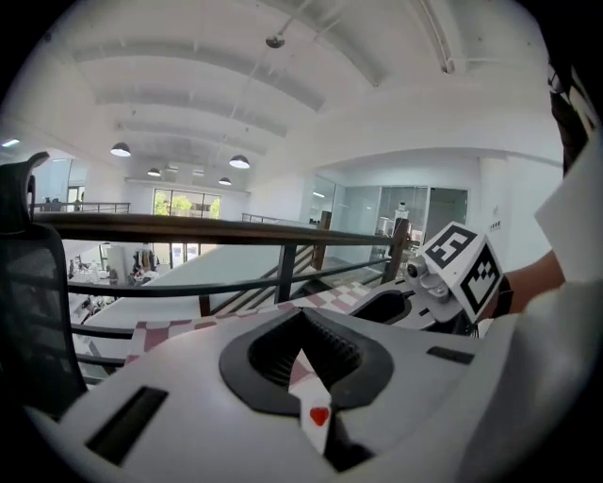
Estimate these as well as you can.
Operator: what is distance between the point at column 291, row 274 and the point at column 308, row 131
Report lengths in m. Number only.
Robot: 3.93
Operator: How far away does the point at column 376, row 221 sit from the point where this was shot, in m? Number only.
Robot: 3.93
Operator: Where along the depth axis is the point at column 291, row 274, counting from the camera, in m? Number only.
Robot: 0.63
